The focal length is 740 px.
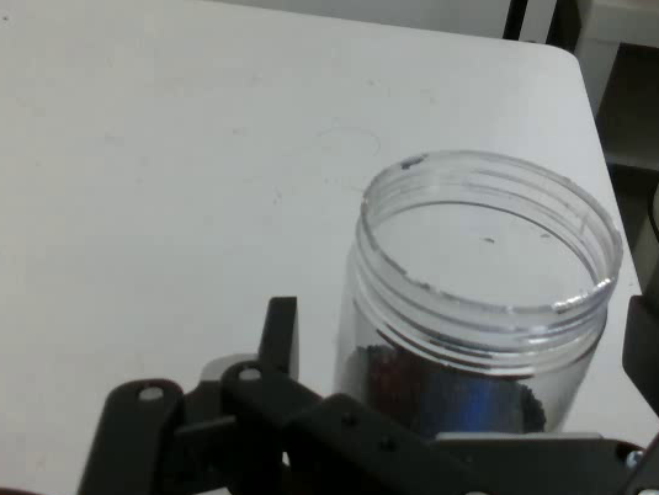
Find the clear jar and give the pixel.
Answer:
(490, 297)

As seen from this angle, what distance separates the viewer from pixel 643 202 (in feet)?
4.671

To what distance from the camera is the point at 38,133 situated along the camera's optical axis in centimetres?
51.5

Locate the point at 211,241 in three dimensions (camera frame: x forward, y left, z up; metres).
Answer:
(0.438, 0.069, 0.003)

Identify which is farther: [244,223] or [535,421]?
[244,223]

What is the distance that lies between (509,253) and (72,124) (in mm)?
415

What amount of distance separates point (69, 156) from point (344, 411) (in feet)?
1.387

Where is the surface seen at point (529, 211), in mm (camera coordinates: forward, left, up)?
(193, -52, 9)

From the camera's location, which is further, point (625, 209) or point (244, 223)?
point (625, 209)

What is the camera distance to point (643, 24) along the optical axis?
40.81 inches

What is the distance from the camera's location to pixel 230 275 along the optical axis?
416 millimetres

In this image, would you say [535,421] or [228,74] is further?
[228,74]

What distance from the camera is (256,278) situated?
0.415 metres

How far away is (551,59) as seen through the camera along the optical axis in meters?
0.666

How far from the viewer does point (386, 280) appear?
15.9 cm

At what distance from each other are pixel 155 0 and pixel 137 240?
358 millimetres

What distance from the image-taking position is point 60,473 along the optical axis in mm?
316

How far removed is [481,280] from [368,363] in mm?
37
